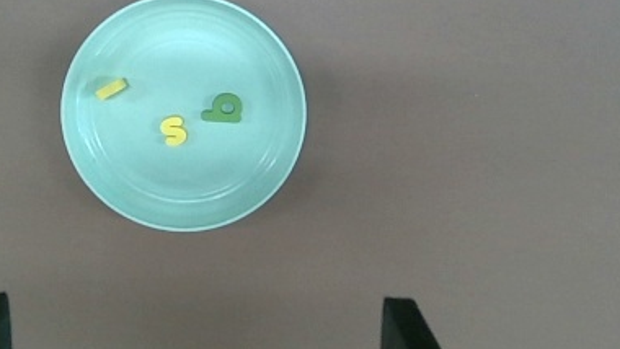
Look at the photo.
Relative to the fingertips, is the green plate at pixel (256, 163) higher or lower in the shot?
In the shot, the green plate at pixel (256, 163) appears higher than the fingertips.
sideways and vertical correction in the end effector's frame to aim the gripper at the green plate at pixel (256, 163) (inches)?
Go 1.0 inches right and 2.1 inches down.
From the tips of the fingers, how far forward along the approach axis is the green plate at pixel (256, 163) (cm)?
37.4 centimeters along the approach axis.
